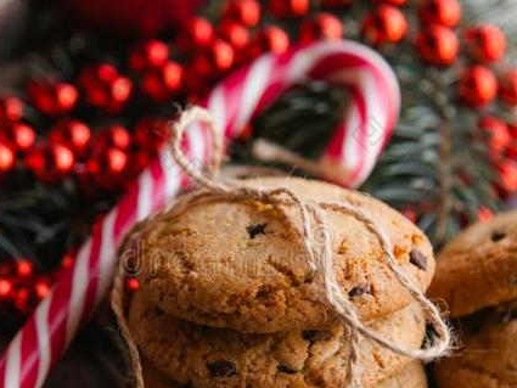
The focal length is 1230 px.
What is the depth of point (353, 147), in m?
0.322
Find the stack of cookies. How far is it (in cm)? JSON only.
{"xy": [274, 331], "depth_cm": 25.7}
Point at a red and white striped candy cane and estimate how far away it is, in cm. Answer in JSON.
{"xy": [167, 184], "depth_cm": 31.4}
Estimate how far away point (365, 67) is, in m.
0.335
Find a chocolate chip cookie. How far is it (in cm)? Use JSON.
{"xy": [274, 260], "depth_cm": 26.1}
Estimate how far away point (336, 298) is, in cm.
25.1
